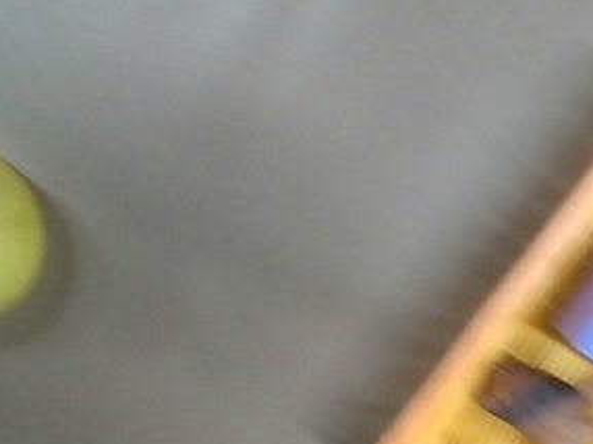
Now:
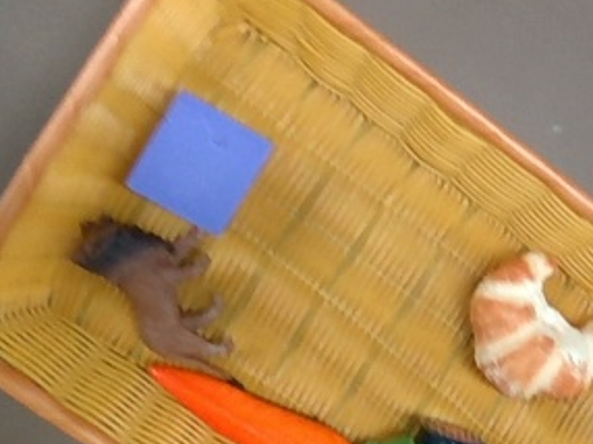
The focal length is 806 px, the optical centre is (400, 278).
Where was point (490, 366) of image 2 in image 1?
out of view
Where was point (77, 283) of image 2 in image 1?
[474, 423]
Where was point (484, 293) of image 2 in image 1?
out of view
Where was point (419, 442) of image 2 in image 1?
out of view
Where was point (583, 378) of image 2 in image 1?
out of view
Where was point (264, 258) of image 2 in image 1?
out of view
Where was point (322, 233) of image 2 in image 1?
out of view
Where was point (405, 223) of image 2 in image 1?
out of view
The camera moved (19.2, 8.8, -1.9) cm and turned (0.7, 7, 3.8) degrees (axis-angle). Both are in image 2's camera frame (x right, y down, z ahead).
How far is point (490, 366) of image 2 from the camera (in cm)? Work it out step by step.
Same point in image 1: out of view, so can't triangulate
Depth ~ 50.6 cm
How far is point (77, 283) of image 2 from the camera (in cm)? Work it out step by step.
Same point in image 1: (474, 423)
Lens distortion: small
Corrected for the turn = (474, 423) rotated by (-0.7, -7, -3.8) degrees = (385, 431)
Parallax in x = 385 - 77 = 308 px
Pixels from centre = 385 - 400 = -15 px
Depth = (focal length * move right - pixels from centre * move ahead) / parallax = (806 * 19.2 - (-15) * (-1.9)) / 308 = (15475.2 - 28.5) / 308 = 15446.7 / 308 = 50.2 cm
